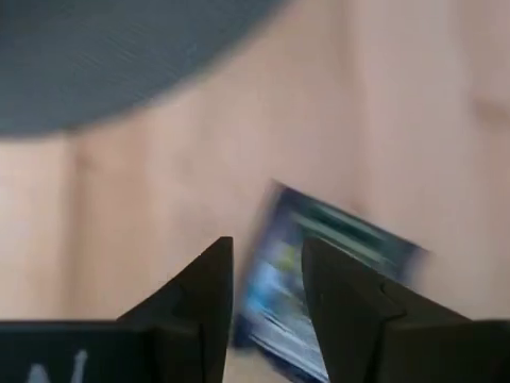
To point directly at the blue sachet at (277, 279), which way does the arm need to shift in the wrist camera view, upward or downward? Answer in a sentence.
The answer is down.
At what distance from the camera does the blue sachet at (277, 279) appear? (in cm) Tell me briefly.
Estimated at 13.6 cm.
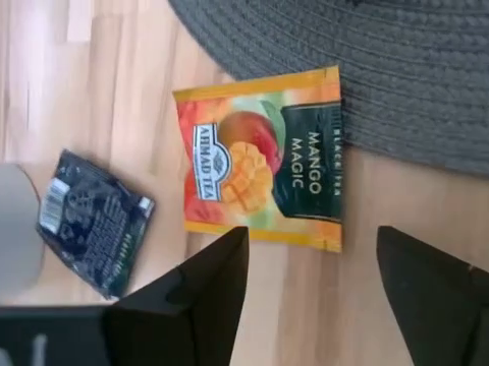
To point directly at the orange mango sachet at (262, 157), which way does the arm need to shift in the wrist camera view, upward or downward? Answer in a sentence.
The answer is up.
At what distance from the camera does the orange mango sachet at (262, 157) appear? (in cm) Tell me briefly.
Estimated at 13.0 cm.
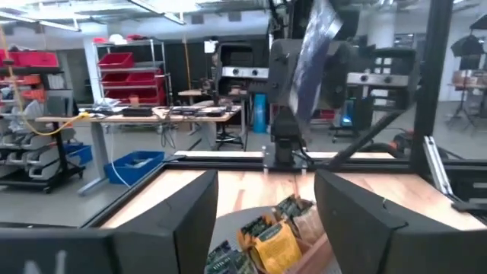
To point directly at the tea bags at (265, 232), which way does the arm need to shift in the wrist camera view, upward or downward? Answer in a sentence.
The answer is down.
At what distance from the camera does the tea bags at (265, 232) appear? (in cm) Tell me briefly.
Estimated at 32.9 cm.
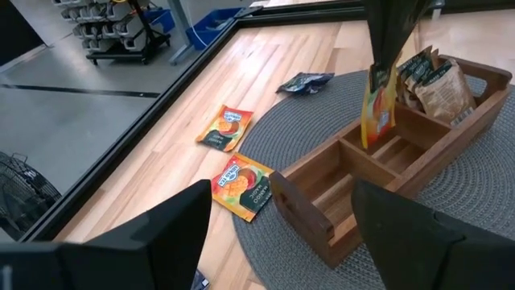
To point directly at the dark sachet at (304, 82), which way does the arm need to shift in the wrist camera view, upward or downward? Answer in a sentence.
The answer is up.
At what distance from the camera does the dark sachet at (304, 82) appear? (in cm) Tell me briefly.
Estimated at 39.0 cm.
